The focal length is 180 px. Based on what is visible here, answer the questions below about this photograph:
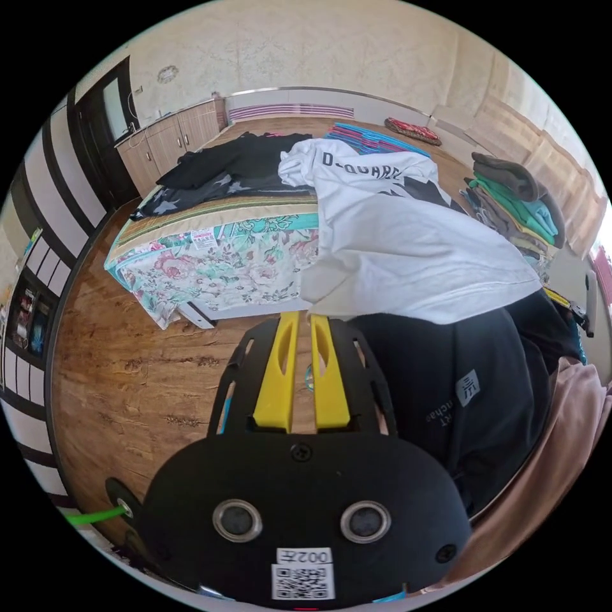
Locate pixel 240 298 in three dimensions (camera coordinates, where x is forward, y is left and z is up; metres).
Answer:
(0.488, 0.195, 0.035)

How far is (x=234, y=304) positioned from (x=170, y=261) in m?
0.23

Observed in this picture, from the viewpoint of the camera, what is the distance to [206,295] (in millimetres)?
435

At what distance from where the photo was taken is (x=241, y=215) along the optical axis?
29.1cm

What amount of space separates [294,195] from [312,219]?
0.08 m

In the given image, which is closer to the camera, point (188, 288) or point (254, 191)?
point (254, 191)

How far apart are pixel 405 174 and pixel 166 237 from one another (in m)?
0.60

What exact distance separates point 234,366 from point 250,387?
0.01 meters

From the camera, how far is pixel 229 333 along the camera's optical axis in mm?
744

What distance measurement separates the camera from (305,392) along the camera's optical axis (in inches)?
25.49

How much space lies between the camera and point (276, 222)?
30.0cm

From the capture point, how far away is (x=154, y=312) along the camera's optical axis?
43.3cm

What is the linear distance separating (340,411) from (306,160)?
417 millimetres

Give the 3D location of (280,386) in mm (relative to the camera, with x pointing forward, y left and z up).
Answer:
(72, 12, -32)

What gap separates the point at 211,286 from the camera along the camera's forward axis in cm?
41.7

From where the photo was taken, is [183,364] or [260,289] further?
[183,364]

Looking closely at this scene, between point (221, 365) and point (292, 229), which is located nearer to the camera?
point (292, 229)

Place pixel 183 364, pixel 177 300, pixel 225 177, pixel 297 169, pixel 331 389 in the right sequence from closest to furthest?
pixel 331 389 < pixel 297 169 < pixel 225 177 < pixel 177 300 < pixel 183 364

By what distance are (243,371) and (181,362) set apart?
32.71 inches

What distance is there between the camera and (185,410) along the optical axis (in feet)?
1.90

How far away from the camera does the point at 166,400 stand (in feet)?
1.92

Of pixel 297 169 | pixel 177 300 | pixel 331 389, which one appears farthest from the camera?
pixel 177 300

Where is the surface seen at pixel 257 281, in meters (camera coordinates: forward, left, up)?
(0.433, 0.128, 0.072)
